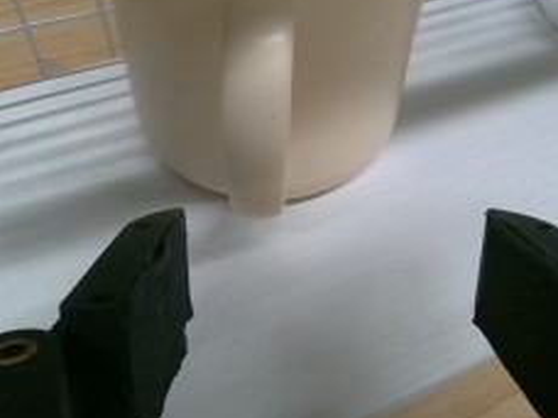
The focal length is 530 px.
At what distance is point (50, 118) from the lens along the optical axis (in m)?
0.180

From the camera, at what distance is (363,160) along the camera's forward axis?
0.526 feet

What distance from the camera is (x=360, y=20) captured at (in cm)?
11.5

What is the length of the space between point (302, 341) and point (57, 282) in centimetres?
6.8

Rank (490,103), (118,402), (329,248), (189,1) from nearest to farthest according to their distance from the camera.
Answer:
(118,402) → (189,1) → (329,248) → (490,103)

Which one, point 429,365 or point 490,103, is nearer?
point 429,365

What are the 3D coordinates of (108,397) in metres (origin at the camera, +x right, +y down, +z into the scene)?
(-0.022, 0.025, 0.069)

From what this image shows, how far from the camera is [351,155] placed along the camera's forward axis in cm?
15.4

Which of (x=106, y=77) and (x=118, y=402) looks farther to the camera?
(x=106, y=77)

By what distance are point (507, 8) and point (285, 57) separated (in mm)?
181

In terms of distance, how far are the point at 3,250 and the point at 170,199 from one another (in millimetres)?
49

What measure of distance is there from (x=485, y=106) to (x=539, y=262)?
12.2 centimetres

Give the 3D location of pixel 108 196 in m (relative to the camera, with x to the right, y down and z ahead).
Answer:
(-0.052, -0.004, 0.162)

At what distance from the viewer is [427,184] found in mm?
169

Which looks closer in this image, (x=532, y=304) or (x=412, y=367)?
(x=532, y=304)

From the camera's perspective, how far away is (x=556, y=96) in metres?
0.196

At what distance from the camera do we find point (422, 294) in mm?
146

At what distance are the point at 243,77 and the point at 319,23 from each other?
0.033 m

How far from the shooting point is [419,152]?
0.580 ft

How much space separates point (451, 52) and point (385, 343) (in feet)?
0.413

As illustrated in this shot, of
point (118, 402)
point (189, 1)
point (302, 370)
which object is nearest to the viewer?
point (118, 402)

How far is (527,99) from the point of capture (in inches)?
7.65

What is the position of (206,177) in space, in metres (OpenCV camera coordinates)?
(-0.021, -0.009, 0.153)
